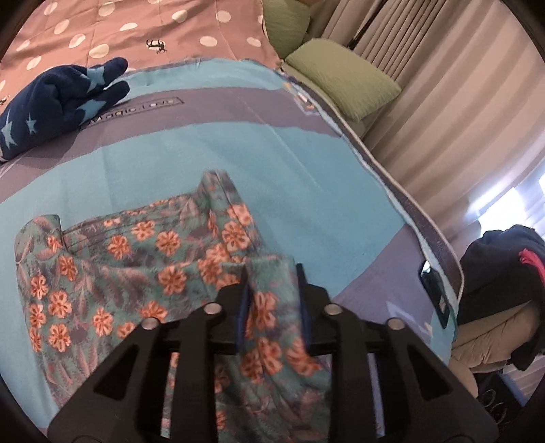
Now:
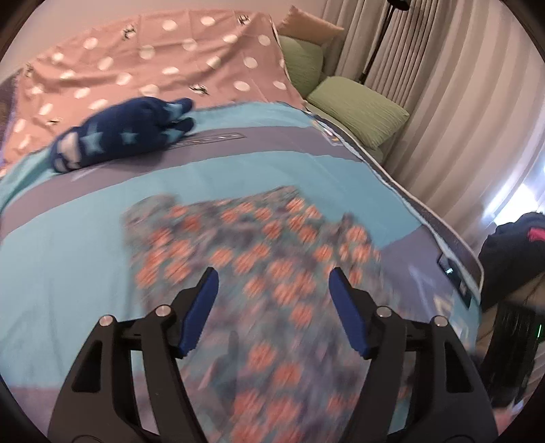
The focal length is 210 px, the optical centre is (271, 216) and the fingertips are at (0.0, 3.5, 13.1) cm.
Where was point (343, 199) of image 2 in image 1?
[309, 197]
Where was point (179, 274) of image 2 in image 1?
[61, 344]
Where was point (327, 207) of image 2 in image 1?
[278, 217]
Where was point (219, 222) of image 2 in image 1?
[106, 258]
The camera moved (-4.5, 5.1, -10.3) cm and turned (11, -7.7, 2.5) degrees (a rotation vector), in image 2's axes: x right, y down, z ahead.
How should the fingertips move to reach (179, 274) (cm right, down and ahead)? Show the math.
Match in image 1: (61, 344)
Lens distortion: too large to triangulate
Depth ≈ 18.7 cm
Right of the camera ≈ -9.0 cm
Down from the camera ≈ 5.7 cm
Offset = (right, down, depth) − fingertips = (-9.0, 5.7, 18.7) − (0.0, 3.5, 13.1) = (-9.0, 2.2, 5.6) cm
Between the fingers? no
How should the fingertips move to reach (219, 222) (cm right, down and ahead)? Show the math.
Match in image 1: (106, 258)
Lens distortion: significant, but it mostly cancels in the depth
Corrected for the turn = (106, 258) rotated by (-11, 7.7, -2.5) degrees = (142, 303)
Parallax in y = 303 − 222 = 81 px
Pixels from centre = 303 − 216 = 87 px
Depth = (focal length × move down − pixels from centre × move ahead) / parallax = (210 × 5.1 − 87 × (-10.3)) / 81 = (1071 − (-896.1)) / 81 = 1967.1 / 81 = 24.3 cm
Right of the camera = (x − centre x) × depth / focal length = (219 − 271) × 24.3 / 210 = -6.0 cm
Down from the camera = (y − centre y) × depth / focal length = (222 − 216) × 24.3 / 210 = 0.7 cm
Offset = (right, down, depth) − fingertips = (-6.0, 0.7, 24.3) − (0.0, 3.5, 13.1) = (-6.0, -2.8, 11.2) cm
Between the fingers? no
